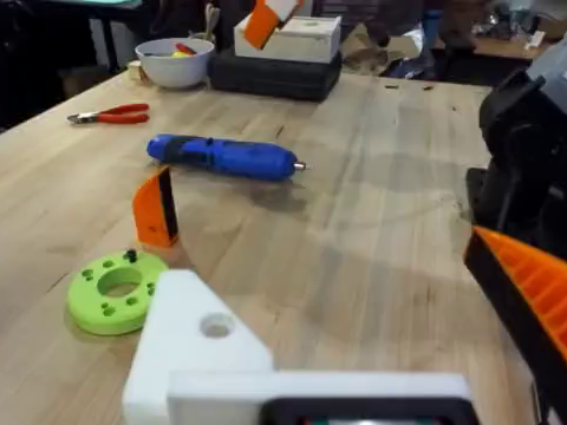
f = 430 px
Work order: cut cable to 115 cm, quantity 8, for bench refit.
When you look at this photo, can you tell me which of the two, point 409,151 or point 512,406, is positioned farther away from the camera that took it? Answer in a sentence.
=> It's point 409,151.
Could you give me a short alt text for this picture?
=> A robot gripper's view of a wooden workbench with hand tools, a bowl and a few plastic parts on it.
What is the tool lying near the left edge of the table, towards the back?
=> A pair of pliers
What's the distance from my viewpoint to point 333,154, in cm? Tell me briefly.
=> 62.7 centimetres or so.
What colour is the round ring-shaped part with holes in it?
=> Lime green
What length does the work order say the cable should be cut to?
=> The work order says to cut the cable to 115 cm.
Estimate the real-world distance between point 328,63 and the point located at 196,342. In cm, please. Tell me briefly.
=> Estimated: 73.6 centimetres.
